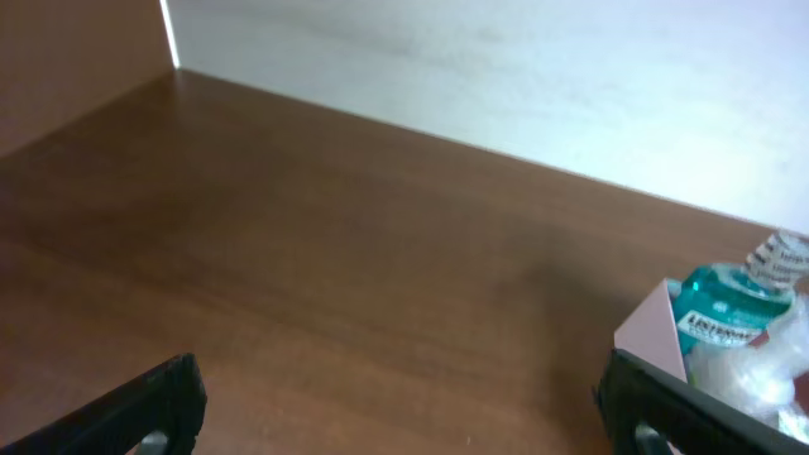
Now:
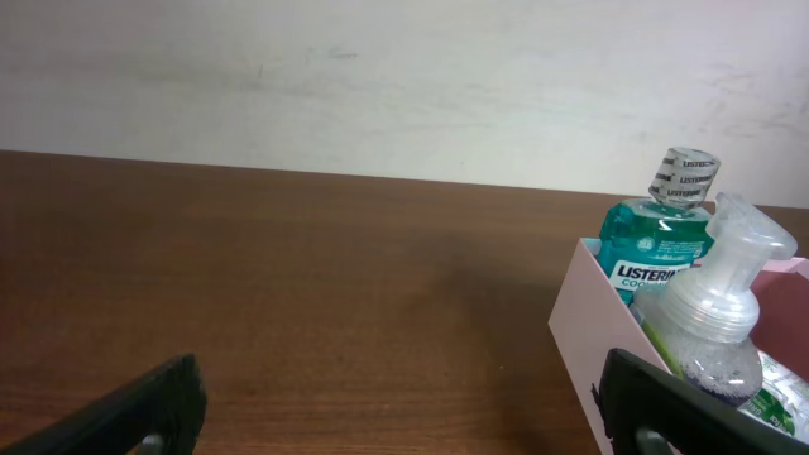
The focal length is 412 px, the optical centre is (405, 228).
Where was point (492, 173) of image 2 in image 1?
[606, 171]
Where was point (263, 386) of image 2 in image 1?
[380, 326]
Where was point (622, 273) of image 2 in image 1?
[692, 321]
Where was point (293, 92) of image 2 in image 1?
[437, 63]
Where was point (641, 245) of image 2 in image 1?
[717, 306]
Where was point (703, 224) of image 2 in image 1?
[781, 307]
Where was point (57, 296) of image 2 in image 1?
[245, 218]
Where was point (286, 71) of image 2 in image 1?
[434, 43]
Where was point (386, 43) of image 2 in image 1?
[534, 32]
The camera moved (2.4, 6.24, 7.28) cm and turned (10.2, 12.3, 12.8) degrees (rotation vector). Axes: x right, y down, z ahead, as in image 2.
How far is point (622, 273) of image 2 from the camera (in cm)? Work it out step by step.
Match in image 1: (692, 321)
Lens distortion: small
With the camera's turn undone = (692, 321) rotated by (-10.2, -12.3, -12.8) degrees = (605, 332)
Shift in y = 332 - 273 = 59 px
Pixels from centre = 332 - 228 = 104 px
Depth = (focal length × move down - pixels from centre × move ahead) / shift = (412 × 6.24 - 104 × 7.28) / 59 = (2570.88 - 757.12) / 59 = 1813.76 / 59 = 30.7 cm
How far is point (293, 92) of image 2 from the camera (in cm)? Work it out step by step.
Match in image 1: (437, 63)
Lens distortion: small
With the camera's turn undone = (437, 63) rotated by (-10.2, -12.3, -12.8) degrees = (321, 148)
Shift in y = 148 - 92 = 56 px
Pixels from centre = 148 - 228 = -80 px
Depth = (focal length × move down - pixels from centre × move ahead) / shift = (412 × 6.24 - (-80) × 7.28) / 56 = (2570.88 - (-582.4)) / 56 = 3153.28 / 56 = 56.3 cm
